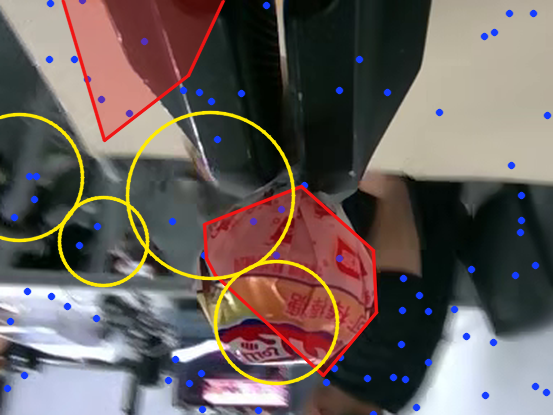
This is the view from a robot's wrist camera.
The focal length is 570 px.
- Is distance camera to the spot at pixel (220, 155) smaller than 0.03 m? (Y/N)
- N.
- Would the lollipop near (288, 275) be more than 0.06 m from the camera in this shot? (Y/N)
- Y.
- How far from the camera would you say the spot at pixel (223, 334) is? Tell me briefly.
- 0.086 m from the camera.
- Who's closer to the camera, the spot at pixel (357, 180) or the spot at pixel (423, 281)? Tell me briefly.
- The spot at pixel (357, 180).
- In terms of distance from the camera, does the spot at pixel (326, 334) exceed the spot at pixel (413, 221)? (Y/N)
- N.
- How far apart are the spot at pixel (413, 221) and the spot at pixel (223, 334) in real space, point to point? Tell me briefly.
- ~0.842 m
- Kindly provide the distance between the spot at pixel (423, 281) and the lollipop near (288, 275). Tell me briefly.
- They're about 0.884 m apart.
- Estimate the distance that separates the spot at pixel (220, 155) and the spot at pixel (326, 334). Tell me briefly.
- About 0.031 m, straight-line.
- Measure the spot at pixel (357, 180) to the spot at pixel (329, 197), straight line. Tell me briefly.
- They're about 0.005 m apart.
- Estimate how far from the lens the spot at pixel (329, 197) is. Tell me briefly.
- Somewhere near 0.084 m.
